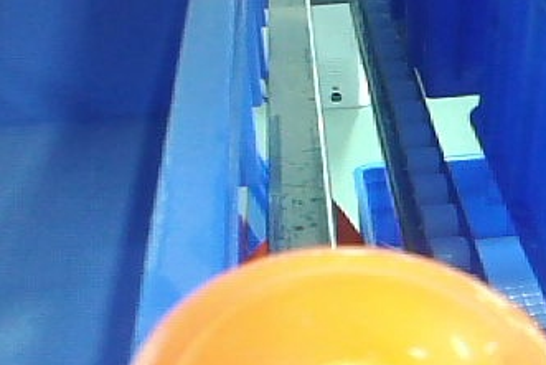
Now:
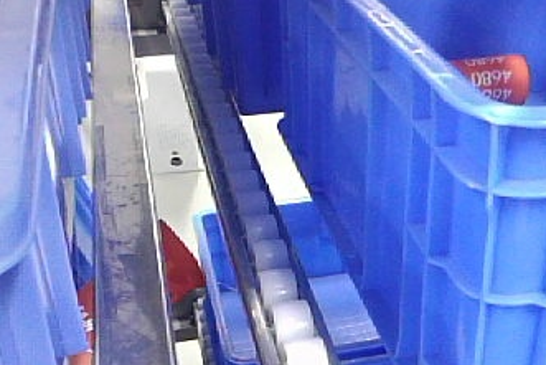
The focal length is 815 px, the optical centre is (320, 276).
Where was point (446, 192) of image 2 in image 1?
out of view
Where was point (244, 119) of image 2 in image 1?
[430, 101]
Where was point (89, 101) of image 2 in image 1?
[264, 81]
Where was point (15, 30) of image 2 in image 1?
[198, 113]
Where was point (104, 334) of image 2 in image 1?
out of view
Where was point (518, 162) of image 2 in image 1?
out of view
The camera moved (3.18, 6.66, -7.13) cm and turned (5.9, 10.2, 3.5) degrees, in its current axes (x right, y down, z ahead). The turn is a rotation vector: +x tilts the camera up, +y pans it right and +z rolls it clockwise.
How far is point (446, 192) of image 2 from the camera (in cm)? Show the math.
Same point in image 1: out of view, so can't triangulate
Estimated depth ≈ 32.2 cm
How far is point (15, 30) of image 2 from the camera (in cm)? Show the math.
Same point in image 1: (198, 113)
Lens distortion: small
Without the rotation = (198, 113) rotated by (-5.9, -10.2, -3.5) degrees = (39, 206)
Shift in y = 206 - 30 = 176 px
Pixels from centre = 206 - 276 = -70 px
Depth = (focal length · move down - pixels from centre · move ahead) / shift = (815 · 6.66 - (-70) · (-7.13)) / 176 = (5427.9 - 499.1) / 176 = 4928.8 / 176 = 28.0 cm
